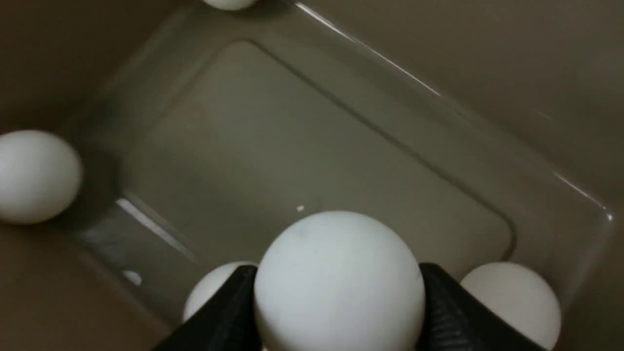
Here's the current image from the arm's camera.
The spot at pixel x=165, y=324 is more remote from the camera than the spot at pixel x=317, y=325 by 12 centimeters.
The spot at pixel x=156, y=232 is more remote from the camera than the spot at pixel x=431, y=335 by 12 centimeters.
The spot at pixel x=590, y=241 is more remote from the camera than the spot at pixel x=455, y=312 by 13 centimeters.
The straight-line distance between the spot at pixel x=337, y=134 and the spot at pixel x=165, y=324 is 13 centimeters.
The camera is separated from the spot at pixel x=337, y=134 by 24 centimeters.
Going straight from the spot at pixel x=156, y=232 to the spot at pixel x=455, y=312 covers 17 centimeters.
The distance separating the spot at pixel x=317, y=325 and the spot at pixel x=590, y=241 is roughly 18 centimeters.
